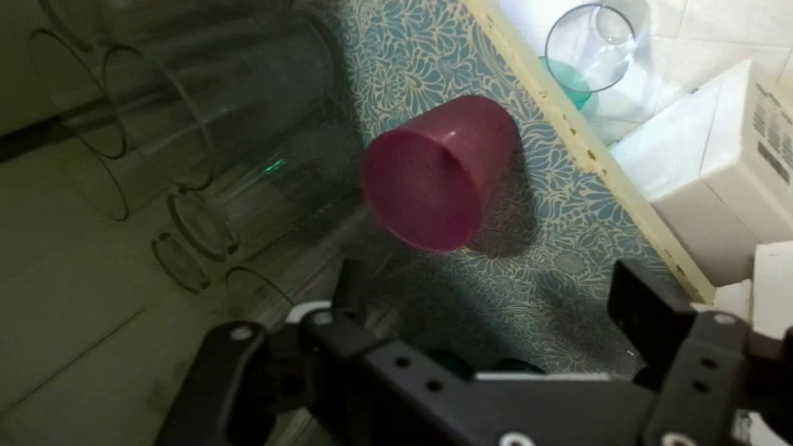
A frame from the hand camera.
need width of the small magenta-purple plastic cup
Measure in centimeters. Roughly is fine. Digits only.

7

What's the real length of the small magenta-purple plastic cup, longest dimension? Measure in centimeters. Roughly is fine. Digits only.

10

Depth to the blue covering, please. Measure in centimeters. Roughly is fine. Digits only.

30

